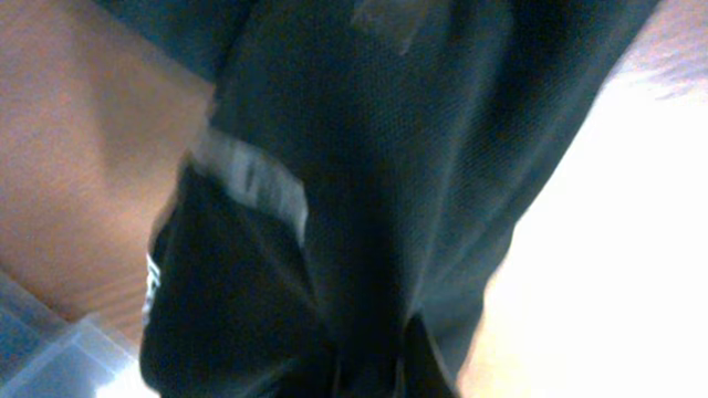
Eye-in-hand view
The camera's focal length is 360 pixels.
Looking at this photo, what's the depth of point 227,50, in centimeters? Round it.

~16 cm.

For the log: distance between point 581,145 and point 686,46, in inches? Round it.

~2 in.

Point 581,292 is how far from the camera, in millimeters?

~227 mm.

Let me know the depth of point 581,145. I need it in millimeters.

~186 mm.

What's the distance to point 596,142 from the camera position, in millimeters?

~185 mm.

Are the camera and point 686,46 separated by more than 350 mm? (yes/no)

No.

